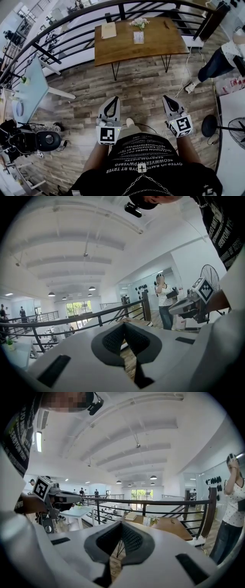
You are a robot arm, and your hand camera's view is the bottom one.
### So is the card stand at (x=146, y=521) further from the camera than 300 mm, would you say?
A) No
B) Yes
B

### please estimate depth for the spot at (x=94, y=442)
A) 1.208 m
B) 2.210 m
B

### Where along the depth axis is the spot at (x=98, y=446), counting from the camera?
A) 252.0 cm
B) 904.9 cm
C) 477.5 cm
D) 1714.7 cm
A

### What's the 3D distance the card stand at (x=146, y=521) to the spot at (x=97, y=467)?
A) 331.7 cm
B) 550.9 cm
B

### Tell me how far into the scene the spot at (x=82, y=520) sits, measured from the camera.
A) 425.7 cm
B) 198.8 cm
B

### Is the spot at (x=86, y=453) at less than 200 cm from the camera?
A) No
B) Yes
A

